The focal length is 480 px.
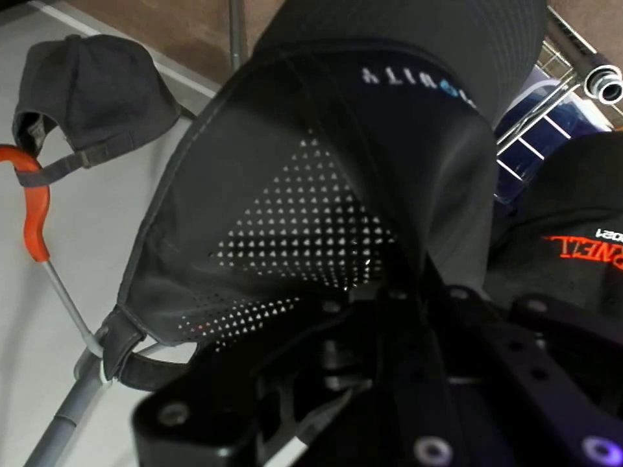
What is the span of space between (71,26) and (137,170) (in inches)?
25.11

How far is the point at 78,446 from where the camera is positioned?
67.4 cm

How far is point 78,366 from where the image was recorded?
61.6 cm

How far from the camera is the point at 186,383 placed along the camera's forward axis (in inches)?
3.68

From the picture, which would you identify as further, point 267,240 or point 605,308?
point 605,308

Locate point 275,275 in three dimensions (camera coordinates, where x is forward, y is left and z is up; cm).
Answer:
(17.3, 1.3, -1.5)

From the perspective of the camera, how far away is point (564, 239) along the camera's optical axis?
447 mm

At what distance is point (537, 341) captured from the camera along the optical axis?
0.105m

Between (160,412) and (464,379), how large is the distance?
61mm

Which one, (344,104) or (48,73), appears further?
(48,73)

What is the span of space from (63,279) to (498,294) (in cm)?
72.5

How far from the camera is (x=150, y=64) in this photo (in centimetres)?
53.1

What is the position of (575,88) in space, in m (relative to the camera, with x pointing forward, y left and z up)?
(0.418, -0.233, 0.128)

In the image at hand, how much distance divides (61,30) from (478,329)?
1616 millimetres

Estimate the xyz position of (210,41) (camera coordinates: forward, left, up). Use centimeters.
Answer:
(147.9, 31.2, 59.4)

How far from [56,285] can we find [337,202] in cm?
44.7

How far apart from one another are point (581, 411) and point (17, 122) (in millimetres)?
530

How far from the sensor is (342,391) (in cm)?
12.6

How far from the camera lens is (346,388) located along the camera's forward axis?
126 mm

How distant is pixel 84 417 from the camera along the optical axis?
2.312 feet

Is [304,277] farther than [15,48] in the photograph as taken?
No

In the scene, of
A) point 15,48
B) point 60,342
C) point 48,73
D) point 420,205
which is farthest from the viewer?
point 15,48

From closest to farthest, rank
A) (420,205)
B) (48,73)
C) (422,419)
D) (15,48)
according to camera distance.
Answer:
1. (422,419)
2. (420,205)
3. (48,73)
4. (15,48)
